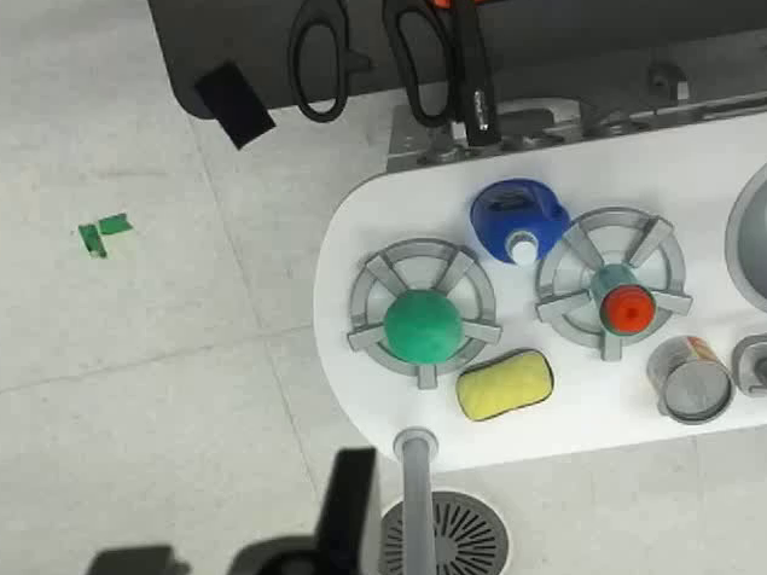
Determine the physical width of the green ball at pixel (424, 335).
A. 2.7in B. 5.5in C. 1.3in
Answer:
A.
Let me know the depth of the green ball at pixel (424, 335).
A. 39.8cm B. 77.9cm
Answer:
B.
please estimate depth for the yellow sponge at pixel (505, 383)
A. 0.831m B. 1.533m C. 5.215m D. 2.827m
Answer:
A.
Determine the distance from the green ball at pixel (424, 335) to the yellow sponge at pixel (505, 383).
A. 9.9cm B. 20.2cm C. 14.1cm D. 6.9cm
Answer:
A.
